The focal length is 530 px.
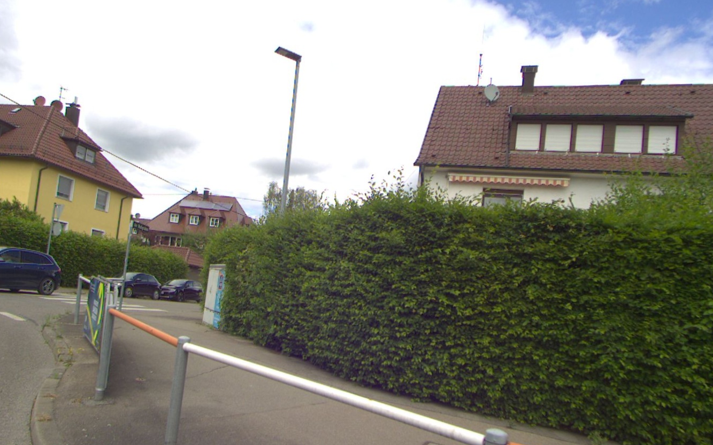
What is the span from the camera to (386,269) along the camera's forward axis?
23.5ft

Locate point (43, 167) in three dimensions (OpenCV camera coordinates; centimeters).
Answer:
(-1920, -330, 3113)

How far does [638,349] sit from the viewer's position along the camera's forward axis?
19.6ft

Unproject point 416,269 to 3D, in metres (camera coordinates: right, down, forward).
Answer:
(0.78, 0.60, 6.97)

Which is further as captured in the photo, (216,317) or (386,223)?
(216,317)

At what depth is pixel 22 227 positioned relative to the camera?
75.7 feet

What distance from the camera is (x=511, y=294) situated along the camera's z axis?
654 centimetres

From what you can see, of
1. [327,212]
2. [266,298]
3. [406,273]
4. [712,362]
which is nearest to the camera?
[712,362]

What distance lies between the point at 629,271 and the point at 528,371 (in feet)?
5.07

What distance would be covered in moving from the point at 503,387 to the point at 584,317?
1.20 m

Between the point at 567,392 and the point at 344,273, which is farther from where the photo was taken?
the point at 344,273

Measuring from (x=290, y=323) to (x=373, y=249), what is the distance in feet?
7.81

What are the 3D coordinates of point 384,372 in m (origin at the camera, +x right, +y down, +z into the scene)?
(0.37, 1.91, 6.89)

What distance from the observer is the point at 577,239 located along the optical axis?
253 inches

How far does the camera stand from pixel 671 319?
5918mm

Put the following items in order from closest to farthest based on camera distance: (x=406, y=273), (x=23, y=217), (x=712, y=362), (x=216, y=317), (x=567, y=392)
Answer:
(x=712, y=362) → (x=567, y=392) → (x=406, y=273) → (x=216, y=317) → (x=23, y=217)

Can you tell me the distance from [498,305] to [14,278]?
16.5 m

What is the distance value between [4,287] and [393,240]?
50.0 feet

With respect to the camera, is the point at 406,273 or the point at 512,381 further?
the point at 406,273

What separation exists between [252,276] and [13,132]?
31206 mm

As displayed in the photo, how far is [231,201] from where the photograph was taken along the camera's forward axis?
64.1 metres

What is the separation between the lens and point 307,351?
8809mm

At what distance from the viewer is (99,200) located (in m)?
36.7
